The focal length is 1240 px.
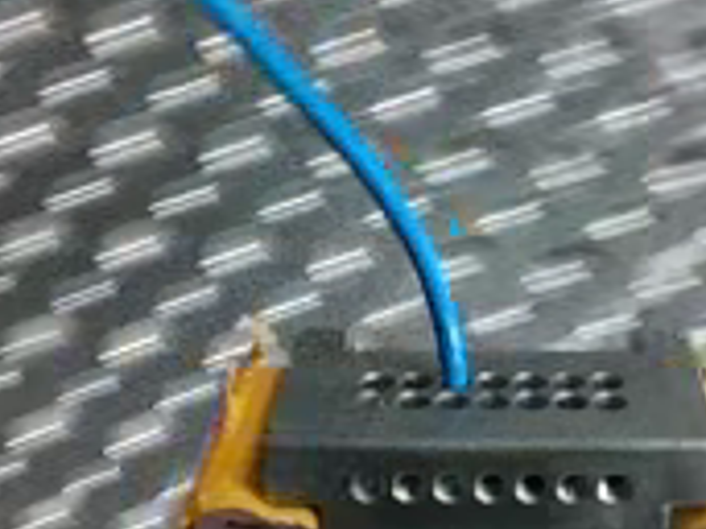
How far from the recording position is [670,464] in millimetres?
110

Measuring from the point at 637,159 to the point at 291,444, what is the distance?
0.401ft

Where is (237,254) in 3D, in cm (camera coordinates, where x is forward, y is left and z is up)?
(23.7, 2.2, 0.2)

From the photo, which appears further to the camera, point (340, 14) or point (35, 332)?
point (35, 332)

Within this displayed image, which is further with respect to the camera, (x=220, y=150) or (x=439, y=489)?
(x=220, y=150)

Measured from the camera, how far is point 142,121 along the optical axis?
230 mm

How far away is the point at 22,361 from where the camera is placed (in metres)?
0.254

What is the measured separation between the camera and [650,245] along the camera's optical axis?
0.222 metres

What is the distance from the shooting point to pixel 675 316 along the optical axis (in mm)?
226

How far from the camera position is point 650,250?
22.2 centimetres

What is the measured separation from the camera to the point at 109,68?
22.7cm

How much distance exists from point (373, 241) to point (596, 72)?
0.052 metres

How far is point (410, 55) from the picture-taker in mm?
216

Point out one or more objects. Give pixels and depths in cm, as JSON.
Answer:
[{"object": "connector", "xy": [493, 423], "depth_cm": 11.4}]

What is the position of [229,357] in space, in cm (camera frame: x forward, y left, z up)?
(24.6, 2.4, -1.8)

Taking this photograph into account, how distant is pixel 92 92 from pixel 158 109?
0.012 m

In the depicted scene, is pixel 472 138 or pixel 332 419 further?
pixel 472 138

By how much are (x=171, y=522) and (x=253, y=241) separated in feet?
0.217
